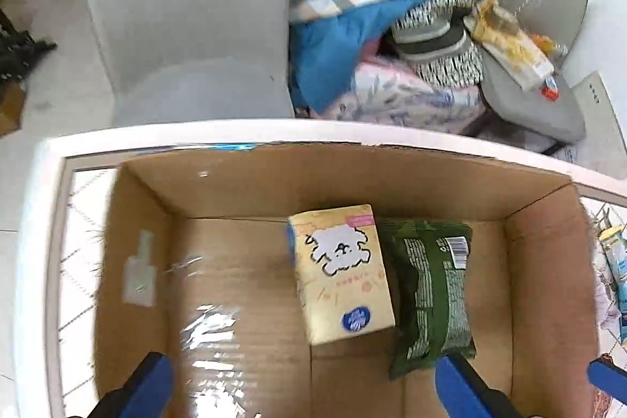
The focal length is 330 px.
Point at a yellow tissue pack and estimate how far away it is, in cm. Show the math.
Position in the image: (341, 273)
Edge pixels: (326, 209), (352, 337)
Apparent size = sqrt((352 - 326)^2 + (337 - 209)^2) = 131 px
True size: about 9.2 cm
Distance = focal length * true size / apparent size = 330 * 9.2 / 131 = 23.2 cm
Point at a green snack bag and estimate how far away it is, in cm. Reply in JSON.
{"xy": [435, 292], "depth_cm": 22.7}
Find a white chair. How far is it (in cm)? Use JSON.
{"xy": [187, 11], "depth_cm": 46.9}
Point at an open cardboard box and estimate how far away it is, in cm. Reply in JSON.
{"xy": [355, 173], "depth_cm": 20.6}
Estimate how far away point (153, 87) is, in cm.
60.0
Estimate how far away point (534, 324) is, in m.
0.242
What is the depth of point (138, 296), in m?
0.205
